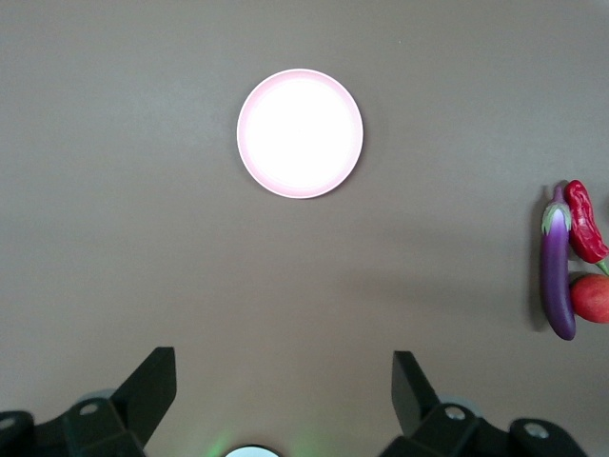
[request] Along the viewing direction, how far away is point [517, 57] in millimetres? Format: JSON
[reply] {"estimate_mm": 567}
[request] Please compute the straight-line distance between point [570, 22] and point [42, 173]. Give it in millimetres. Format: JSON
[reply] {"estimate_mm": 884}
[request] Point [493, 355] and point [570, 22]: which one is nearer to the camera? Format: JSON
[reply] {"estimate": "point [570, 22]"}
